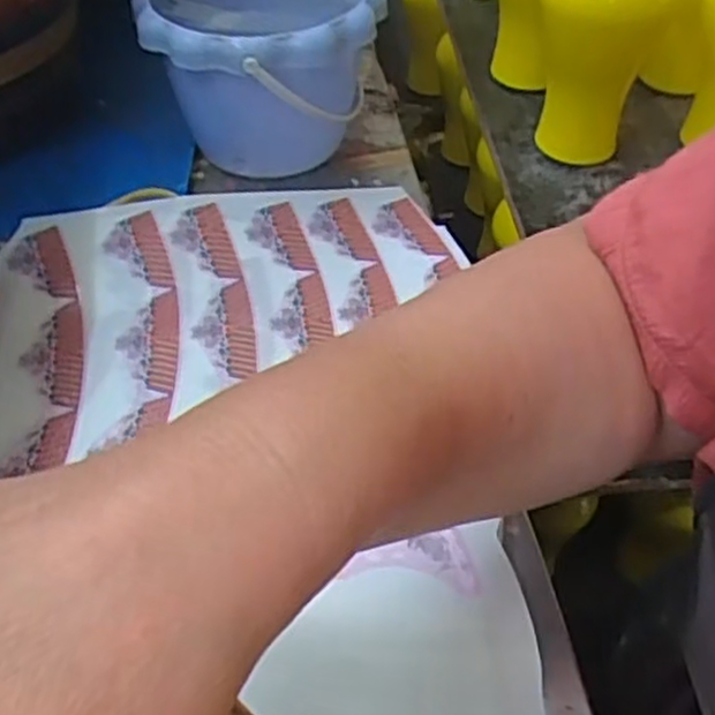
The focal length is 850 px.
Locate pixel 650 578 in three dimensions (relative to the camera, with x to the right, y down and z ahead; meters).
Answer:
(0.138, 0.104, 0.405)

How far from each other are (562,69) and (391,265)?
9.48 inches

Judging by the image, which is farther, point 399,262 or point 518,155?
point 518,155

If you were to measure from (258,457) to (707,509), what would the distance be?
15.0 centimetres

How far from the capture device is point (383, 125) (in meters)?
0.627

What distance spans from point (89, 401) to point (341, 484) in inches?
11.37

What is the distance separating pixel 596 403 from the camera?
10.61 inches

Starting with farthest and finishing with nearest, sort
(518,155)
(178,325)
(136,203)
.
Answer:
(518,155) → (136,203) → (178,325)

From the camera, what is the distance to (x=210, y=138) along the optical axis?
1.826 feet

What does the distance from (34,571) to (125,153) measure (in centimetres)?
49.6

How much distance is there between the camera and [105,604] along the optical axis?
0.148 meters

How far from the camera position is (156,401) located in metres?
0.437

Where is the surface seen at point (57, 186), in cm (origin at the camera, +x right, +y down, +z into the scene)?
(-20.9, -11.9, 58.3)

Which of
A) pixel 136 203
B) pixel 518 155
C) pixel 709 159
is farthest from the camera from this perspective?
pixel 518 155

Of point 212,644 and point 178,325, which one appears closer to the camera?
point 212,644

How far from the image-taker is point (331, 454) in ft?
0.605

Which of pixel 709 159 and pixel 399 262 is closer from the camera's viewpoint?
pixel 709 159

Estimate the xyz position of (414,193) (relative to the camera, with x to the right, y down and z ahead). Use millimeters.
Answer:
(38, -110, 562)

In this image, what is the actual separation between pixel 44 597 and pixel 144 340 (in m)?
0.331

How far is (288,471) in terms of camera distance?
0.178 metres

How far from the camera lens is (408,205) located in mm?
548

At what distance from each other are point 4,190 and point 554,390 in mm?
448

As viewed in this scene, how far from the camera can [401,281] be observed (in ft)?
1.663
